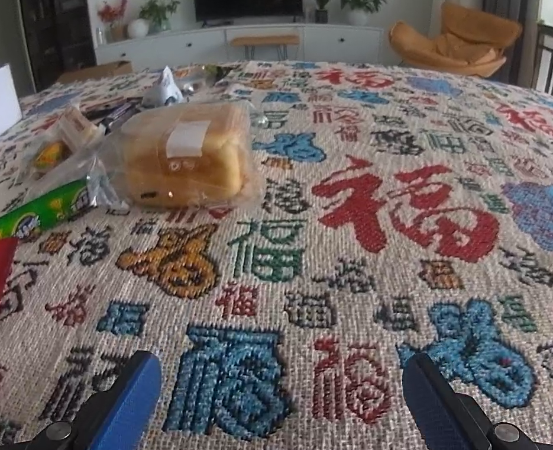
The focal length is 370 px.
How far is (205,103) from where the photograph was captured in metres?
0.236

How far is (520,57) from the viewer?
6.047 feet

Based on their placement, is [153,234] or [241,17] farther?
[241,17]

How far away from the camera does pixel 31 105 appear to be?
0.518m

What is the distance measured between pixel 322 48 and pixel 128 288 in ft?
8.980

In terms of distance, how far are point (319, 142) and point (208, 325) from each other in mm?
186

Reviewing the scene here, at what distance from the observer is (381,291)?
15.3 centimetres

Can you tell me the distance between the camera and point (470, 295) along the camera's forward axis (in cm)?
14.9

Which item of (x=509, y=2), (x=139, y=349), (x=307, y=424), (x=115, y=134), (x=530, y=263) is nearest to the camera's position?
(x=307, y=424)

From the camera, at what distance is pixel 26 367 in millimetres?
120

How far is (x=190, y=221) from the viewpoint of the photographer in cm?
20.0

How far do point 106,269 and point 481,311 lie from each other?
180mm

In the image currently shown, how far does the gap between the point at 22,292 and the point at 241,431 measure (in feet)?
0.449

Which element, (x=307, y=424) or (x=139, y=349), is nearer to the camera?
(x=307, y=424)

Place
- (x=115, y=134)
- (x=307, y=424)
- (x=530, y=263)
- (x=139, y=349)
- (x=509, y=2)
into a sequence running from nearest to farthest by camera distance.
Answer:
1. (x=307, y=424)
2. (x=139, y=349)
3. (x=530, y=263)
4. (x=115, y=134)
5. (x=509, y=2)

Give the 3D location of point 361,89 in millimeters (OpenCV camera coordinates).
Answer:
(103, -168, 424)

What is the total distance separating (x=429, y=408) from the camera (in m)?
0.081

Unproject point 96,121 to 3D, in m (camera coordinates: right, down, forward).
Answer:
(-0.206, -0.123, 0.375)

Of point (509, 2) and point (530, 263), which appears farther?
point (509, 2)

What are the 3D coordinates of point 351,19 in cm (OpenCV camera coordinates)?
(55.7, -156.2, 242.3)

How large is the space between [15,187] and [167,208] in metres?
0.166

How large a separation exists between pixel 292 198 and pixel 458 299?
110 mm

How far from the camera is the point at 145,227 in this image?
0.645ft
